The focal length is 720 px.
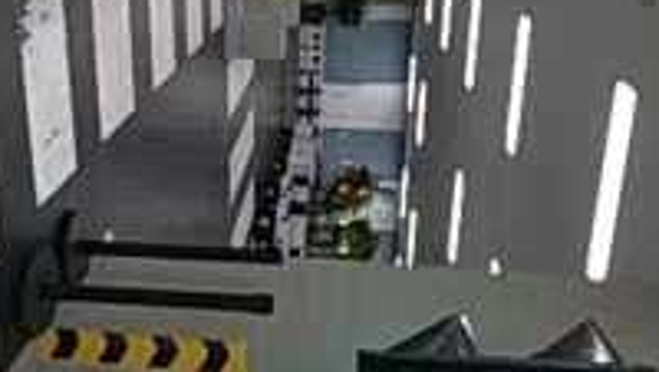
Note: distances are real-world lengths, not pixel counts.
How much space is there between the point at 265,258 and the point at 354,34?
12.045 m

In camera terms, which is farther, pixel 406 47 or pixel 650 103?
pixel 406 47

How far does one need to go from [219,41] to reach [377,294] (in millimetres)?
3686

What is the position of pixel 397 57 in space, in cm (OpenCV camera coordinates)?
(131.3, -260.8, 1458.4)

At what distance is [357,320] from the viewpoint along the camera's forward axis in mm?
2866

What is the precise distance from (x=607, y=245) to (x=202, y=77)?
3072mm

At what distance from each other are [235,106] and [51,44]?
4759mm

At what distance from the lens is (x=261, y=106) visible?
9.909 metres

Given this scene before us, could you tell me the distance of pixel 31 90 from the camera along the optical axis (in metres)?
2.431

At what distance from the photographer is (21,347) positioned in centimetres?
248.7

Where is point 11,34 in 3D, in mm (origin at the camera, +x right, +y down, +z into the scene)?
(-1063, -505, 2245)

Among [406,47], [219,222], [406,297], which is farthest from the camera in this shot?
[406,47]

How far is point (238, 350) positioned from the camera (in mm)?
2599

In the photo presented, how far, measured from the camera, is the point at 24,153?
2406mm

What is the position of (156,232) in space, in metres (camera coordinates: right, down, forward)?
(-1.083, 0.288, 4.384)

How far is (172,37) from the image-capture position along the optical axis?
447.2 centimetres

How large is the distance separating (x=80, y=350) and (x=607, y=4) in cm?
366.2

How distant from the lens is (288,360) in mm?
2604

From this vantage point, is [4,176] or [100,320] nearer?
[4,176]

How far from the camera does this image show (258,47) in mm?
6694

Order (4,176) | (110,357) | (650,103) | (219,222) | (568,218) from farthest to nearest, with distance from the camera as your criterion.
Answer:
(219,222) > (568,218) > (650,103) > (110,357) > (4,176)

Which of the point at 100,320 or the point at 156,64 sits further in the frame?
the point at 156,64

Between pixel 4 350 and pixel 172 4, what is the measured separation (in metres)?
2.695
